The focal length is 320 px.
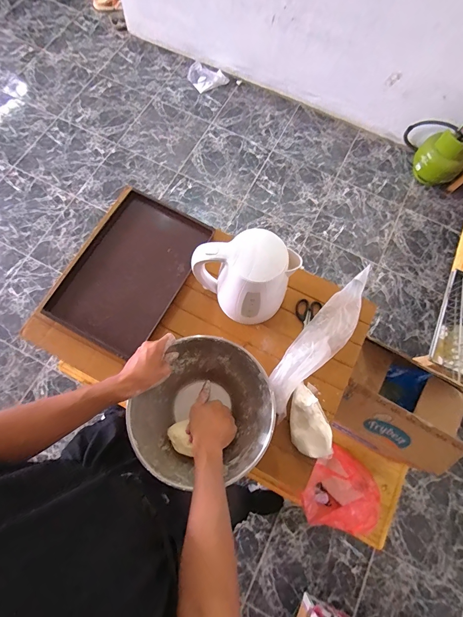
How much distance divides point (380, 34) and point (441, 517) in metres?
2.104

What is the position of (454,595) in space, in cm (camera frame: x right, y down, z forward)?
(85.3, 109.5, 121.2)

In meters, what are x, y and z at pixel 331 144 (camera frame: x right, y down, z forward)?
(0.564, -0.927, 1.791)

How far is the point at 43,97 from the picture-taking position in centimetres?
178.6

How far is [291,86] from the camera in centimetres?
183.6

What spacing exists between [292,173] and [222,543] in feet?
5.638

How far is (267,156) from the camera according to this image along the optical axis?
69.46 inches

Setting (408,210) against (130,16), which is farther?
(130,16)

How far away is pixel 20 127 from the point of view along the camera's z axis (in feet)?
5.712

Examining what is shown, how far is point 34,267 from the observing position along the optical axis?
1.516 metres

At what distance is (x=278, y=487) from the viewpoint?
1.008m

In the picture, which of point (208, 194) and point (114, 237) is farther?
point (208, 194)

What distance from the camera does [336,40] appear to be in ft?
5.091

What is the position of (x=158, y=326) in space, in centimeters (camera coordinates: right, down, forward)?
(-16.4, 4.0, 71.2)

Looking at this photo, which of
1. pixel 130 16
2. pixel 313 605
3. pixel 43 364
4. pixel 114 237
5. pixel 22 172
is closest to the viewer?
pixel 114 237

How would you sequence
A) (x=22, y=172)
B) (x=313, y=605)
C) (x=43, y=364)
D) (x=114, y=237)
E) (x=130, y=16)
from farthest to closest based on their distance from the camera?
(x=130, y=16)
(x=22, y=172)
(x=43, y=364)
(x=313, y=605)
(x=114, y=237)

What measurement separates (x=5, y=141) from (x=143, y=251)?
1.582m

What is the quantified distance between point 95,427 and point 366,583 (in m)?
1.269

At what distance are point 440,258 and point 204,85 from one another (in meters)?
1.616

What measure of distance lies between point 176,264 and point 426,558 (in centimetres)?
149.0

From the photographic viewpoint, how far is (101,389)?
20.00 inches

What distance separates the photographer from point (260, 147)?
177.6cm

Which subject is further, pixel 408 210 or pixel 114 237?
pixel 408 210
